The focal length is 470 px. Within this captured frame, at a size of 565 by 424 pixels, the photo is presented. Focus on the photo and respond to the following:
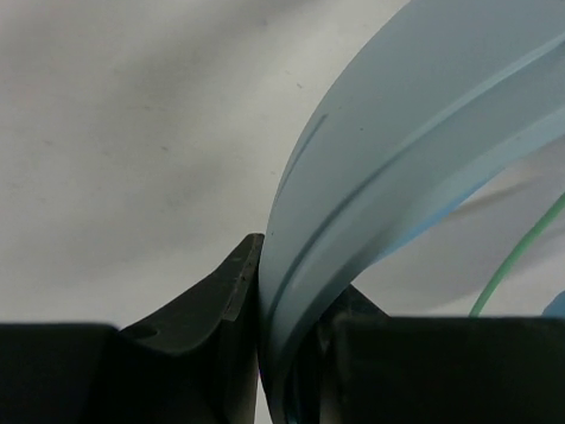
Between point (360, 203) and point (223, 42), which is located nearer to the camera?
point (360, 203)

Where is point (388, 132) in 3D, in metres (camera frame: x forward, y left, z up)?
(0.072, -0.016, 0.012)

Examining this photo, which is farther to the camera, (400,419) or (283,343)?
(283,343)

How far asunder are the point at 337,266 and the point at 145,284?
0.21 metres

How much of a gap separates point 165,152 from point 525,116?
187 mm

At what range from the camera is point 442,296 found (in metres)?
0.28

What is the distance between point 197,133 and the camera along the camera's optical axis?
0.722 ft

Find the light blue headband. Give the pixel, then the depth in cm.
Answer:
(451, 106), 6.5 cm

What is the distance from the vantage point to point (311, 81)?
8.24 inches

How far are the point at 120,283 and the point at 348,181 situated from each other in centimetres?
21.6

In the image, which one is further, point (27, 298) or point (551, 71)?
point (27, 298)

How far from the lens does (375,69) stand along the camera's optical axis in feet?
0.27

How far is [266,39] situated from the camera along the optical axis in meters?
0.20

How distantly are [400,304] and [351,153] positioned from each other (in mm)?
221

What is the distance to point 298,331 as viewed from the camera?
0.09 m

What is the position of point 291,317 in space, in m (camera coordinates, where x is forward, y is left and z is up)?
(0.087, -0.002, -0.019)

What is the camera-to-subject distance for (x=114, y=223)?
9.57 inches

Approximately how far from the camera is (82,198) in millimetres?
235
